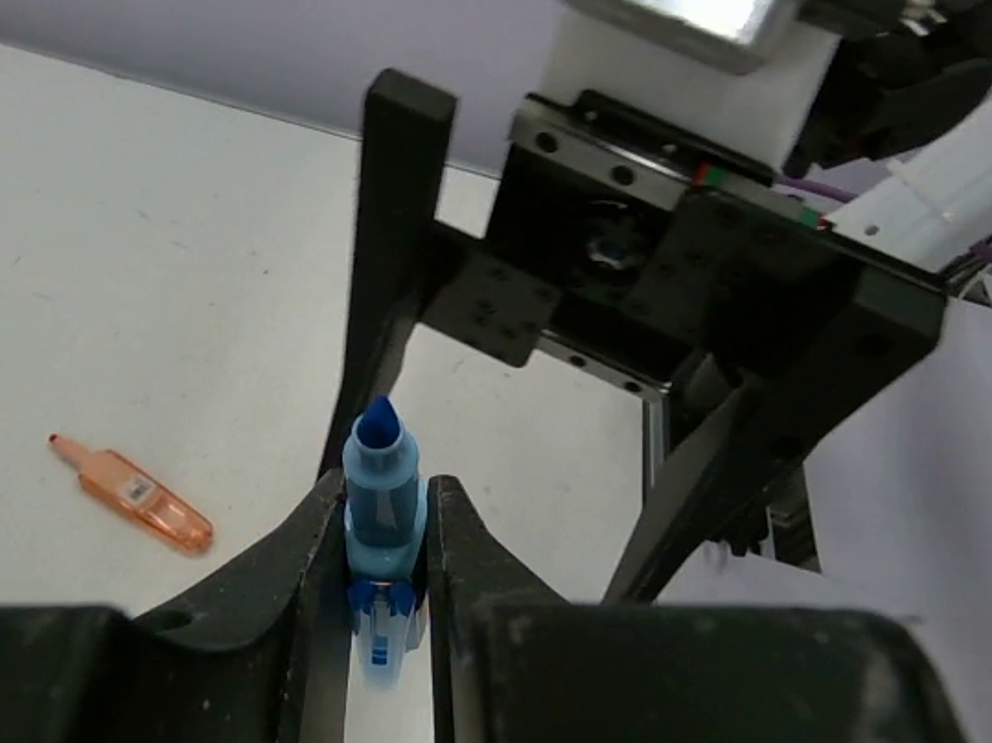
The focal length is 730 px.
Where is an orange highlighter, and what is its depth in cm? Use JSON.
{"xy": [109, 477], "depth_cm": 41.4}
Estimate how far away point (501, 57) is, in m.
0.642
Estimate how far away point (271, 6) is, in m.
0.640
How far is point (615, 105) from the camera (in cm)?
16.7
